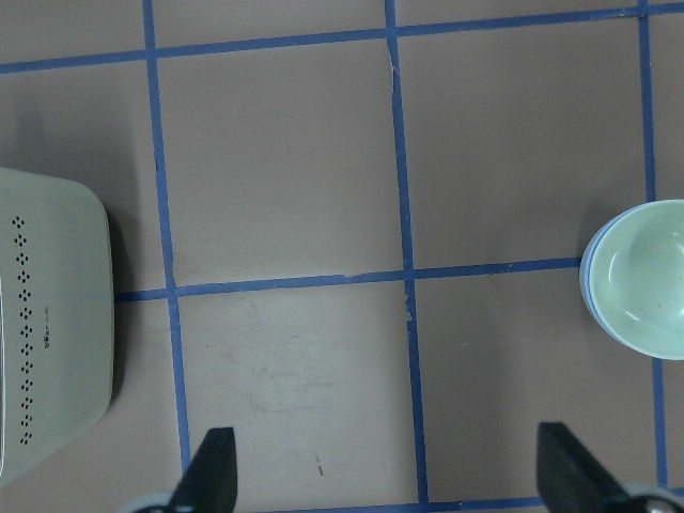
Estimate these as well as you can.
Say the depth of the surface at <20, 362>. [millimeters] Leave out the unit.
364
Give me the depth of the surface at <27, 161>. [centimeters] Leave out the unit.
50.5
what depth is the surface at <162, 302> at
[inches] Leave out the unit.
19.9
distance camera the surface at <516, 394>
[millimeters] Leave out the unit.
499
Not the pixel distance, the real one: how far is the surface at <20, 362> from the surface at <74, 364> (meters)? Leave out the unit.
0.067
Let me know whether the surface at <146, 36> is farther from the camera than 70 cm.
no
